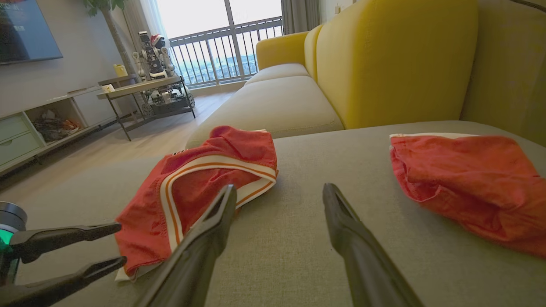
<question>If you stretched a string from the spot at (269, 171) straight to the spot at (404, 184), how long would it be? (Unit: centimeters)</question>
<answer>15.9 cm</answer>
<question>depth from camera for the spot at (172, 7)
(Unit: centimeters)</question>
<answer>384.2 cm</answer>
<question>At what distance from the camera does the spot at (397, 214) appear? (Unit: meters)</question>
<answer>0.247 m</answer>
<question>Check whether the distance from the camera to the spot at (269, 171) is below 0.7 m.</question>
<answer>Yes</answer>
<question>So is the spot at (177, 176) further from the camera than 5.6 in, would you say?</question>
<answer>Yes</answer>
